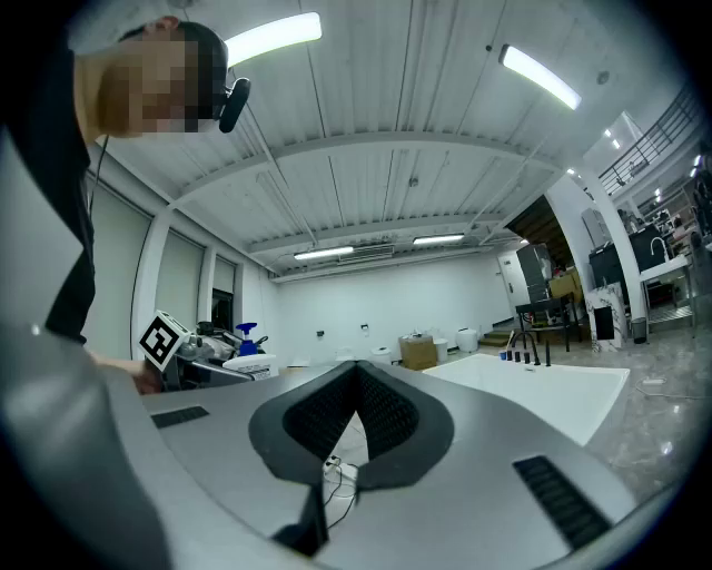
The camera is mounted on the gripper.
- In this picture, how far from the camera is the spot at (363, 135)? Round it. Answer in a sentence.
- From where the picture was taken, the spot at (363, 135) is about 139 cm away.
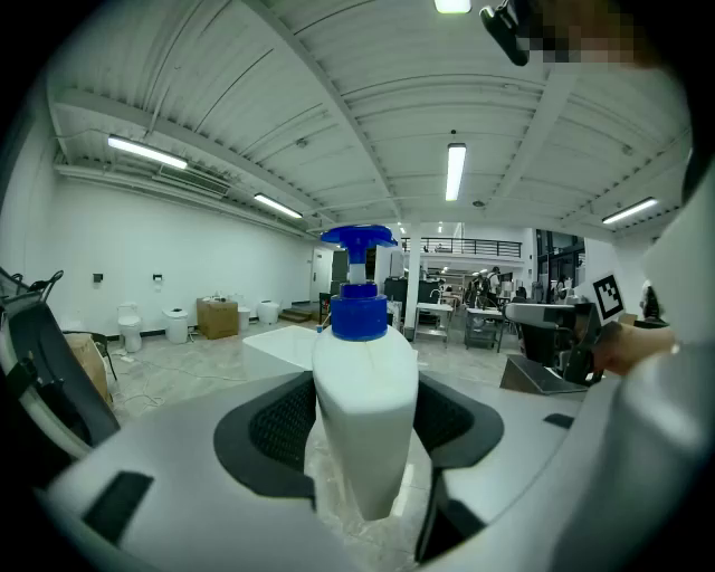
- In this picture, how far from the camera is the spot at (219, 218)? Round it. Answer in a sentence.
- From where the picture was taken, the spot at (219, 218) is about 297 cm away.
